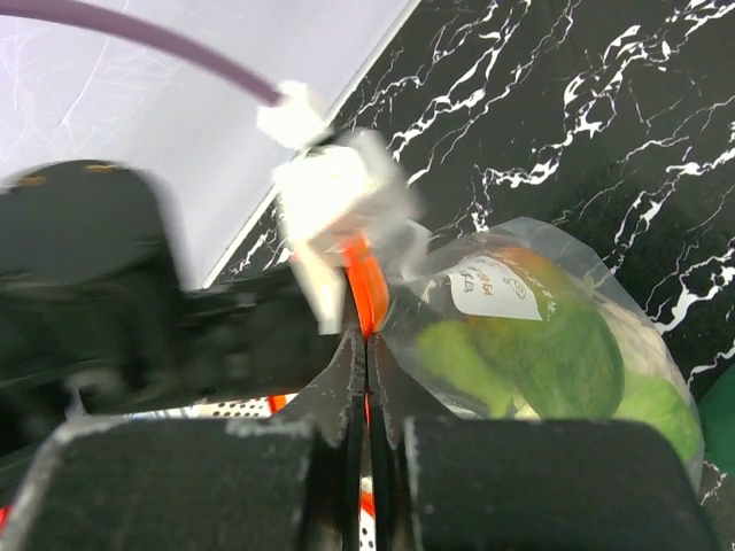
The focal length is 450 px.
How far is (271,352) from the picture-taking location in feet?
0.629

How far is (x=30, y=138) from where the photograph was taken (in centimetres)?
43.0

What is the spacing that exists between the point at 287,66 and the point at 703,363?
1.625 feet

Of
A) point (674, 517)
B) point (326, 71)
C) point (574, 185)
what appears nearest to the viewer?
point (674, 517)

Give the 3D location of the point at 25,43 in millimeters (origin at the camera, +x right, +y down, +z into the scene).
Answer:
(-296, -203, 381)

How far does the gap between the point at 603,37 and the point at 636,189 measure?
5.54 inches

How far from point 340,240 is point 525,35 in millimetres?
368

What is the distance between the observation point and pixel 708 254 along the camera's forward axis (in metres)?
0.312

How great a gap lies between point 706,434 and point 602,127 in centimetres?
23.9

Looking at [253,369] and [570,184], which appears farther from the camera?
[570,184]

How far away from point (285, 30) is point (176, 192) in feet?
0.760

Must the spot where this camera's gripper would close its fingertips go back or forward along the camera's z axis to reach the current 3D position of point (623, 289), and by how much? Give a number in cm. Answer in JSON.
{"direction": "forward", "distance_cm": 18.3}

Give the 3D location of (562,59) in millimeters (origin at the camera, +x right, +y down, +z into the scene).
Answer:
(168, -196, 394)

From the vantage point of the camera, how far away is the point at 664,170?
13.23 inches

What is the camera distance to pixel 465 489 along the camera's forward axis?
0.031 meters

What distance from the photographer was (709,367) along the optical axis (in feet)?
0.989

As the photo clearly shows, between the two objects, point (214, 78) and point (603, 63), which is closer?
point (603, 63)

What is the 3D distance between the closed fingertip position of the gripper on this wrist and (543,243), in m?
0.250

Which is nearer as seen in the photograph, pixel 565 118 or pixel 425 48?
pixel 565 118

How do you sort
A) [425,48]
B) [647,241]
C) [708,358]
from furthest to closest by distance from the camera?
[425,48] > [647,241] > [708,358]

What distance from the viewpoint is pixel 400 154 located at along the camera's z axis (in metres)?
0.470

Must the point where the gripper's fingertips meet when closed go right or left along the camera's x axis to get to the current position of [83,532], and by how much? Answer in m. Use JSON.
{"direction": "left", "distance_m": 0.017}

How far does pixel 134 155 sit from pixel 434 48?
347 millimetres

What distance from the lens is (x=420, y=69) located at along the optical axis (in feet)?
1.559

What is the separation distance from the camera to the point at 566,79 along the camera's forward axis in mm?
388

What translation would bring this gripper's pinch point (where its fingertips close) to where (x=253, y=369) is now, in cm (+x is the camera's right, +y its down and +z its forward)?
(-4.9, 1.8, 4.3)

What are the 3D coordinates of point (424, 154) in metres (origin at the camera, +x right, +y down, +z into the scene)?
(0.053, -0.127, 0.454)
